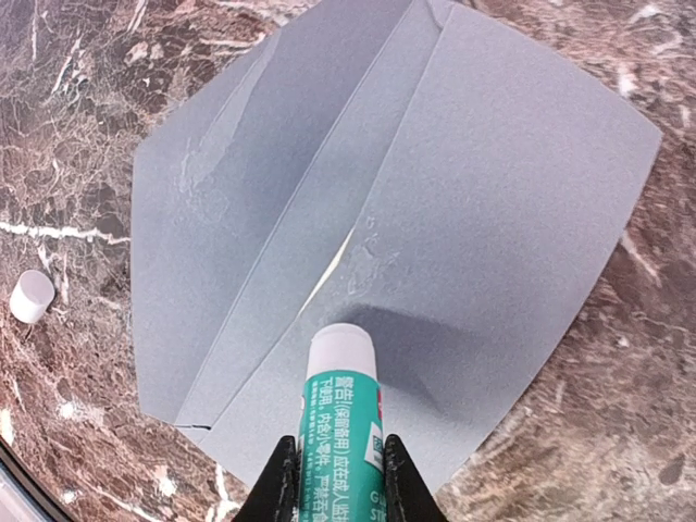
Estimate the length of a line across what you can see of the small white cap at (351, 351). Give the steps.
Real span ≈ 2.1 cm
Edge pixels: (310, 350), (374, 352)
Apparent span = sqrt((374 - 310)^2 + (352 - 350)^2) = 64 px
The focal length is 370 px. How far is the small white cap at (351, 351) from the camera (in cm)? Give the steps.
Distance from the camera = focal length * real span / apparent span = 370 * 2.1 / 64 = 12.1 cm
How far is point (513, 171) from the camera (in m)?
0.116
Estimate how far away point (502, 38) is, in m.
0.113
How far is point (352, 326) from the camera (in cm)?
12.4
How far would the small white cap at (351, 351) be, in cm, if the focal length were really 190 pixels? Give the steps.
Distance from the camera = focal length * real span / apparent span = 190 * 2.1 / 64 = 6.2 cm
